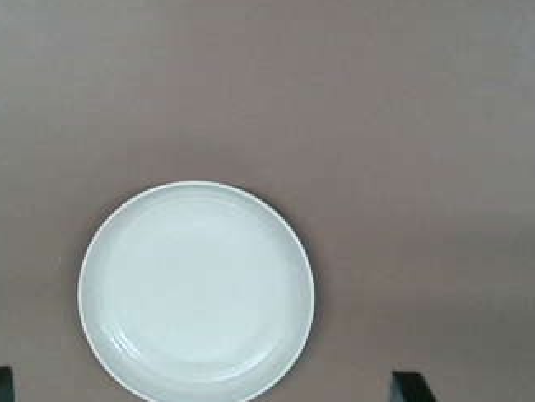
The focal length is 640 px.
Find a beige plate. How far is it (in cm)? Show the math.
Pixel: (196, 295)
Endpoints: (79, 273), (313, 320)
Apparent size = sqrt((313 - 79)**2 + (320 - 273)**2) = 239 px
Real size ~ 20.0 cm
Depth = focal length * real size / apparent size = 640 * 20.0 / 239 = 53.6 cm
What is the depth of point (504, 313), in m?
0.546
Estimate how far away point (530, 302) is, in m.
0.545
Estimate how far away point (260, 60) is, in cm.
53.6
